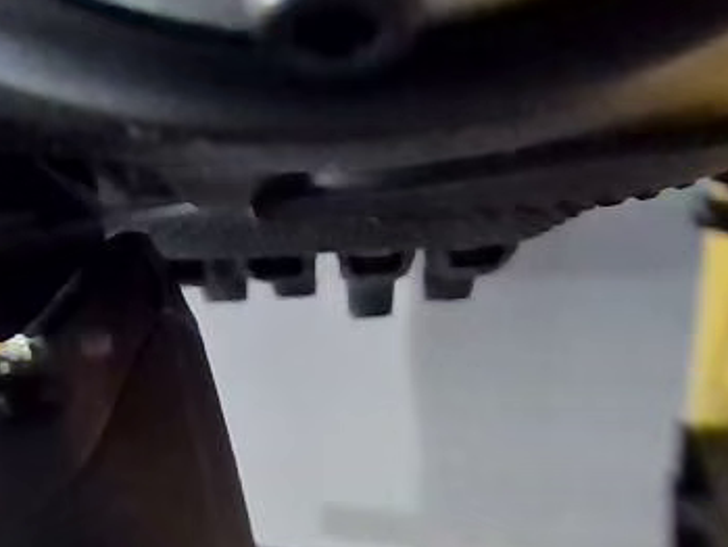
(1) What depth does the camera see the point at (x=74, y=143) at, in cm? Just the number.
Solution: 5.8
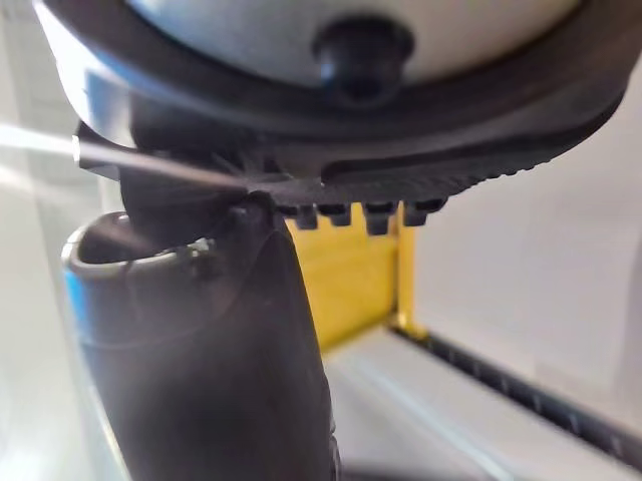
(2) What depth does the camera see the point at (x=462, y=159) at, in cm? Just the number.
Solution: 6.6
